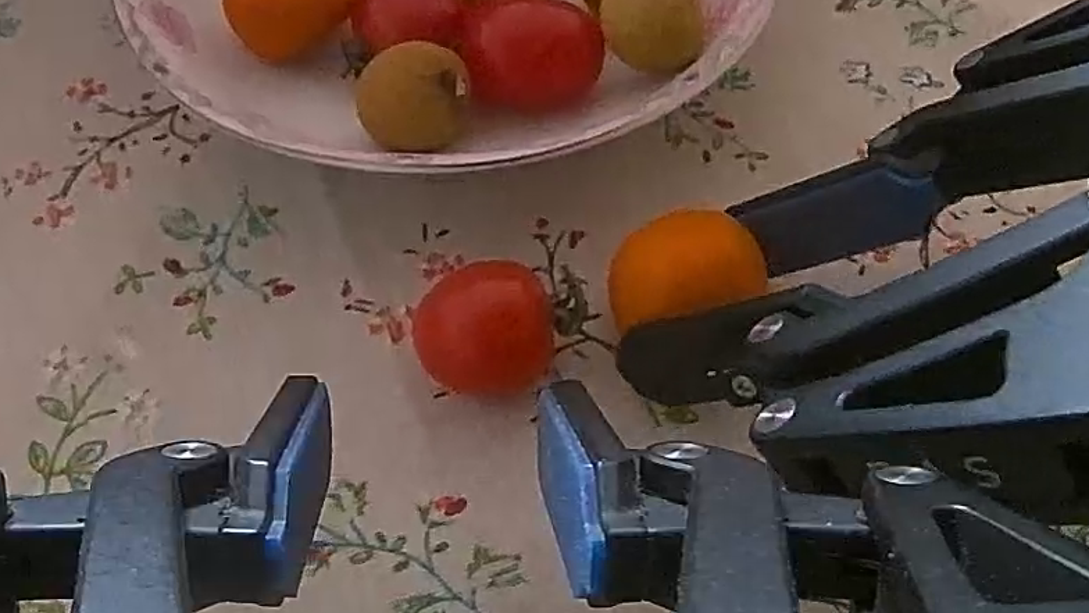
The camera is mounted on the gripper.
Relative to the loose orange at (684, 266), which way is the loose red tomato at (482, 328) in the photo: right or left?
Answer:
left
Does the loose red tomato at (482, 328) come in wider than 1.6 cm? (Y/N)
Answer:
Y
